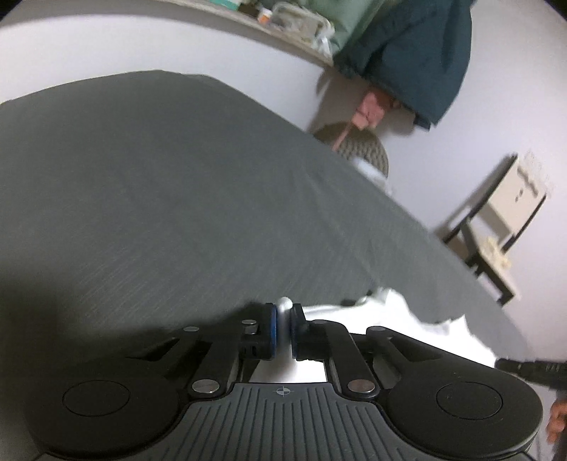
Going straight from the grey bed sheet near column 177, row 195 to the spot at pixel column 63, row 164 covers 0.094 meters.
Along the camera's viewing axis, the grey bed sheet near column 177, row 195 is 0.172 meters out.
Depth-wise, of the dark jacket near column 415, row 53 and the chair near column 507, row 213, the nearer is the dark jacket.
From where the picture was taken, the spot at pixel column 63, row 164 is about 0.135 meters away.
